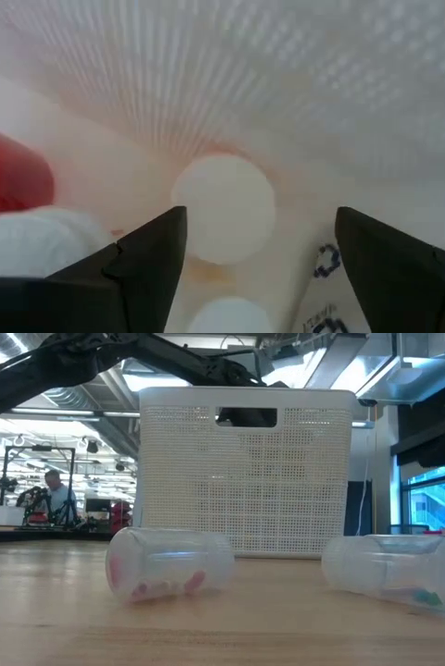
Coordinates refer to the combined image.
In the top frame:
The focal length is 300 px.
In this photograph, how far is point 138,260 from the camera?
68 mm

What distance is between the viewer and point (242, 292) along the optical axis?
178mm

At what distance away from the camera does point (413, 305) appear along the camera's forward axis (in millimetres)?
65

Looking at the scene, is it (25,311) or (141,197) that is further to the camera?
(141,197)

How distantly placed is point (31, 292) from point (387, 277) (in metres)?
0.075

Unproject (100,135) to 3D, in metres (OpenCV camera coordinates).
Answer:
(-0.068, -0.017, 0.169)

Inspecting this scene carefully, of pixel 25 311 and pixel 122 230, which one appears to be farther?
pixel 122 230

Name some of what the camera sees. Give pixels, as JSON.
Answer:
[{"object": "round white bottle cap", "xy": [224, 208]}]

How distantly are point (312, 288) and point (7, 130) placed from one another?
19.8 cm

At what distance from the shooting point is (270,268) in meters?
0.182

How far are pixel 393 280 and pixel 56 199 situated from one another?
157mm

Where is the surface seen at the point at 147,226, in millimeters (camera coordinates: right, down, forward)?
(-22, 18, 87)

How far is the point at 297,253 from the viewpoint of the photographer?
0.609 feet

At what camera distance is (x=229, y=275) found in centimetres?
17.9

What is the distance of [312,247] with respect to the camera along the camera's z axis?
0.190 m

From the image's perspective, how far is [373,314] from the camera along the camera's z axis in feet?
0.264

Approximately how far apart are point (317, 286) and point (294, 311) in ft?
0.069
